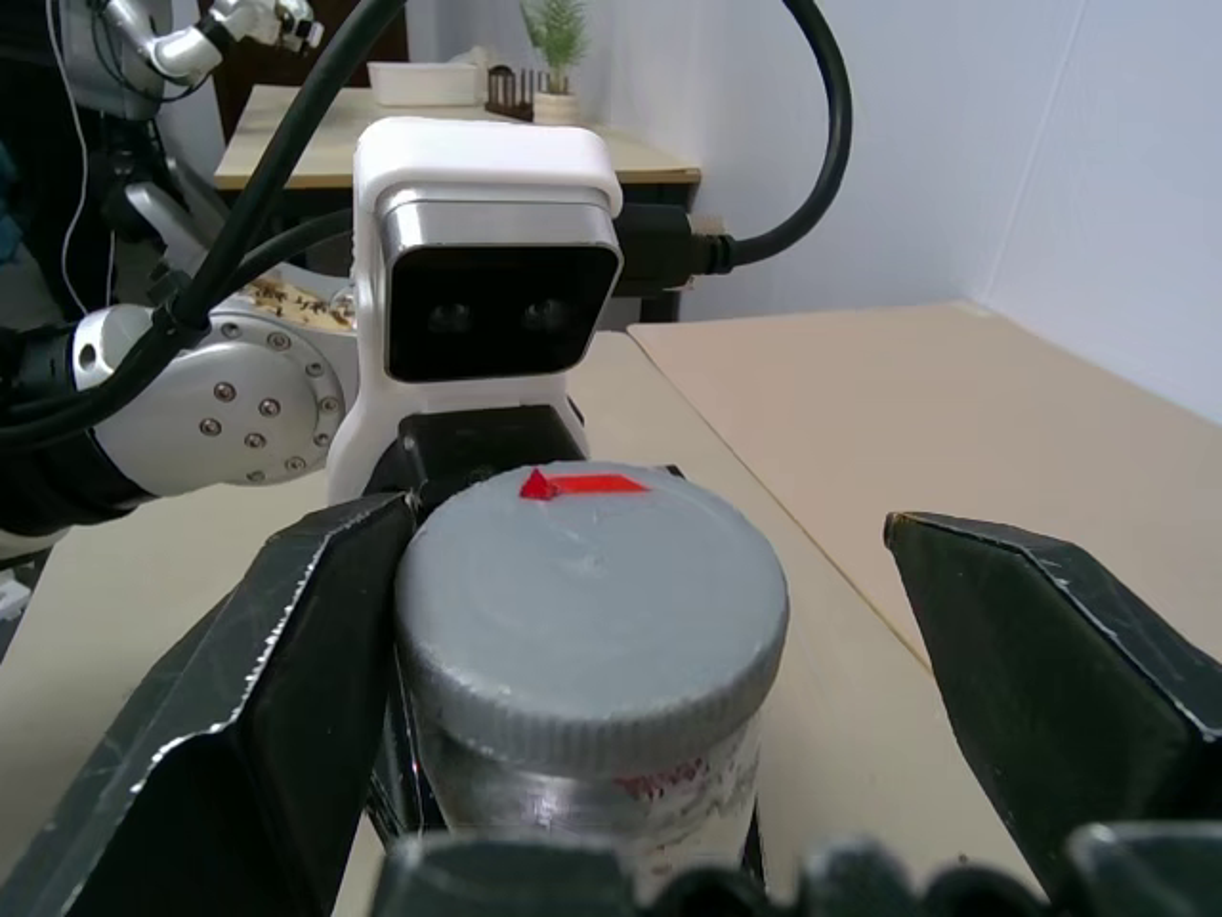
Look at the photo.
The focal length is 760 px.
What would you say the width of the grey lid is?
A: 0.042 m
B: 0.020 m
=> A
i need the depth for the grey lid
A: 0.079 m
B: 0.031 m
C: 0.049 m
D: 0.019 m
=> A
